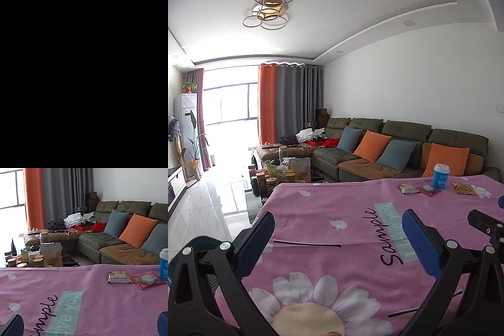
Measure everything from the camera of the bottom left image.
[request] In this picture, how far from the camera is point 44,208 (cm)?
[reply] 364.2
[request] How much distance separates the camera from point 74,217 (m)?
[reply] 3.106
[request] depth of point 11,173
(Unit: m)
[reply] 3.598
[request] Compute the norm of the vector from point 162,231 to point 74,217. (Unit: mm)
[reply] 1905
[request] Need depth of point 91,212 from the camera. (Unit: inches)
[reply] 129.3
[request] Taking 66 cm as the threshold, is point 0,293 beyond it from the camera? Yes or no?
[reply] no
